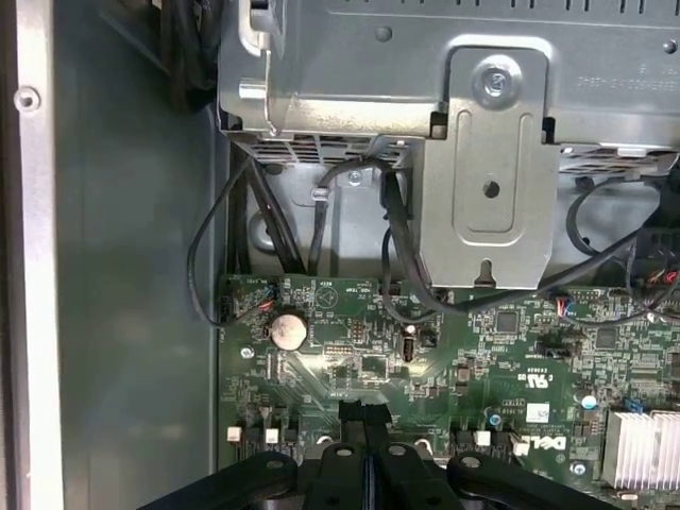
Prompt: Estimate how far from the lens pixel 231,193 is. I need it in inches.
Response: approx. 9.7 inches

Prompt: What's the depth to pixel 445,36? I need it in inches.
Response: approx. 5.7 inches

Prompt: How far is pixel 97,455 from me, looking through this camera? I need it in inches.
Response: approx. 4.6 inches

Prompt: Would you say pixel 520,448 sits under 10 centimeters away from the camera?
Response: nope

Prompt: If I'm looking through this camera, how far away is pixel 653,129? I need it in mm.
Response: approx. 151 millimeters

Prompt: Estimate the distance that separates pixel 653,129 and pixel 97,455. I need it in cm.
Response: approx. 21.2 centimeters

